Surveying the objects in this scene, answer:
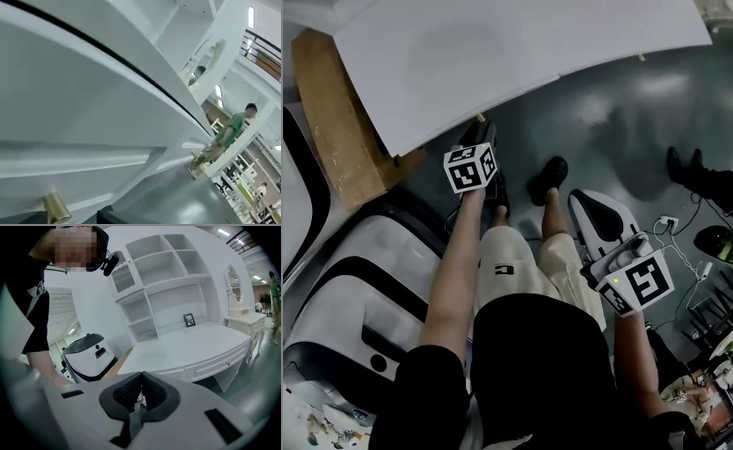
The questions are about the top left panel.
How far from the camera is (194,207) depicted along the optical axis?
2023 mm

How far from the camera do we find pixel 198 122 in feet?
1.020

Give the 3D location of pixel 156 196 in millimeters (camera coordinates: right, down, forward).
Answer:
(225, 880, 1579)

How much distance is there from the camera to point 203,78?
194.0 cm

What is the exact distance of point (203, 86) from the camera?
2.109 meters

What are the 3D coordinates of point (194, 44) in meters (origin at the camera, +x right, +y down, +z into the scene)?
(0.323, -0.386, 0.927)

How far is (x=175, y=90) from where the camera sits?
0.152 metres

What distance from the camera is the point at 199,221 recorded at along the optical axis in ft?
5.981

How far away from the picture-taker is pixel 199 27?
3.015 ft

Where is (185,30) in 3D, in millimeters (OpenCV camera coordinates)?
(290, -480, 954)

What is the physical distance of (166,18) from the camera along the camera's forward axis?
982 millimetres

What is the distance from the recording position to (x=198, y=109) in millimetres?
256
